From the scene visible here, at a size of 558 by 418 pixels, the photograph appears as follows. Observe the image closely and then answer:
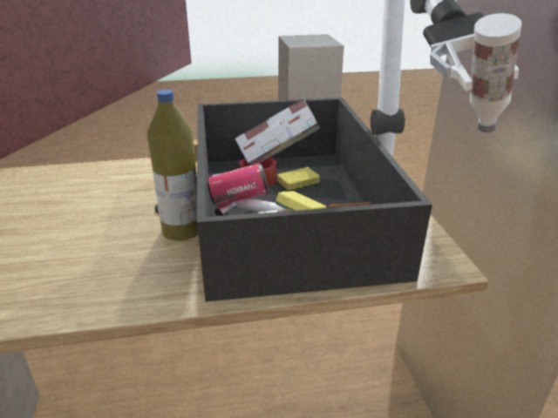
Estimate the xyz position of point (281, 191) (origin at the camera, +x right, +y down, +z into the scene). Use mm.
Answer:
(6, -45, 1205)

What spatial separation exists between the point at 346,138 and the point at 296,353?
1058mm

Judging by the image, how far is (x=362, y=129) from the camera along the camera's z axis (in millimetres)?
1128

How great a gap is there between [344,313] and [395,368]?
0.359 m

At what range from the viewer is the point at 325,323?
83.38 inches

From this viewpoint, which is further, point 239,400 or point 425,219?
point 239,400

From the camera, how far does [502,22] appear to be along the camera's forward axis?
25.87 inches

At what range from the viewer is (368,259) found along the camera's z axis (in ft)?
2.811

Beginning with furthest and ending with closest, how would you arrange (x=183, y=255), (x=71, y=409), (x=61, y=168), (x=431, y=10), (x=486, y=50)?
(x=71, y=409) → (x=61, y=168) → (x=183, y=255) → (x=431, y=10) → (x=486, y=50)

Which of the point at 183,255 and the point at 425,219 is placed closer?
the point at 425,219

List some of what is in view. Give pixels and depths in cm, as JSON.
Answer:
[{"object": "box", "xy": [277, 132], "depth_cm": 118.3}, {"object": "bottle", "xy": [173, 169], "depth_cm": 93.3}, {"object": "sponge", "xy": [298, 179], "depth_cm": 120.3}]

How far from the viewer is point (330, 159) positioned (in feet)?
4.487

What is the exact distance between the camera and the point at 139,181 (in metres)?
1.256

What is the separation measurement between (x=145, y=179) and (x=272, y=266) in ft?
1.902

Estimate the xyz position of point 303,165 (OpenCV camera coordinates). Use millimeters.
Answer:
(70, -121, 1332)

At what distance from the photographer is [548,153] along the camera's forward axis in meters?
1.025

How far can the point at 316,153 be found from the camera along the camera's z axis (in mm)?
1388

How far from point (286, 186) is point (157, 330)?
0.515 m
